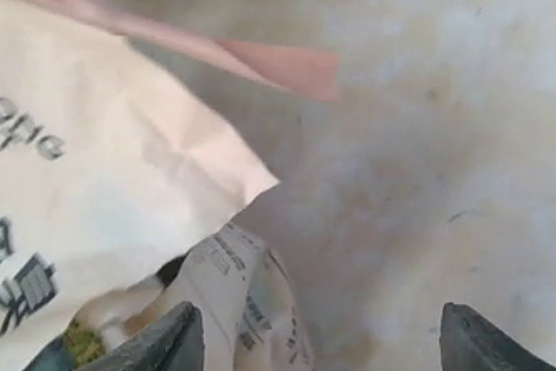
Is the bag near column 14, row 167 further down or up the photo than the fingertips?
up
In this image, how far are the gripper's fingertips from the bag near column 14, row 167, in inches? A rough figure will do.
4 in
